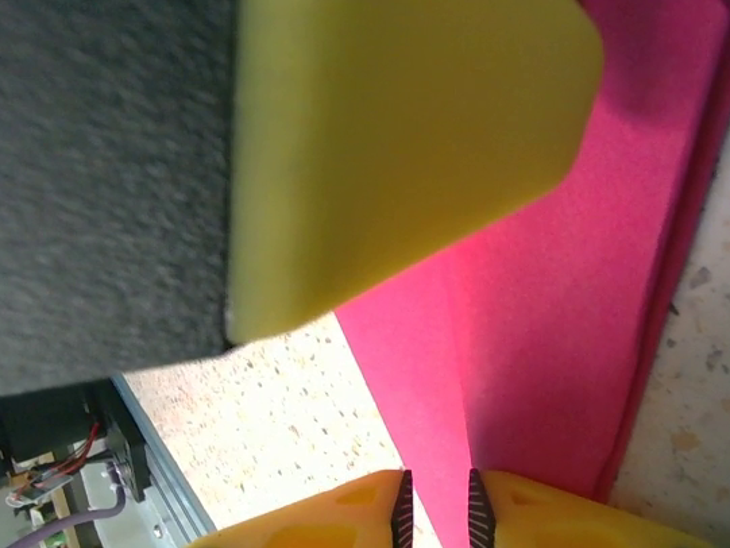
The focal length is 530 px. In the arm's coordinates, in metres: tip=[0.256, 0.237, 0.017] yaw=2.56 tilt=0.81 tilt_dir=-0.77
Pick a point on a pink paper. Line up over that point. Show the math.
Pink paper: pixel (508, 348)
Spot straight below the gripper: (482, 468)
Error right in the picture ≈ 0.007 m
Error up in the picture ≈ 0.027 m
Picture right, in the arm's axes = (cos(yaw), sin(yaw)) = (cos(2.56), sin(2.56)) = (-0.836, 0.549)
Picture up, in the arm's axes = (-sin(yaw), cos(yaw)) = (-0.549, -0.836)
Move = error right × picture right + error up × picture up = 0.007 × (-0.836, 0.549) + 0.027 × (-0.549, -0.836) = (-0.021, -0.019) m
New position = tip + move = (0.256, 0.237) + (-0.021, -0.019) = (0.235, 0.218) m
Length of the move = √((-0.021)² + (-0.019)²) = 0.028 m
Lined up before moving (within 0.02 m)? 0.028 ≥ 0.02, so no
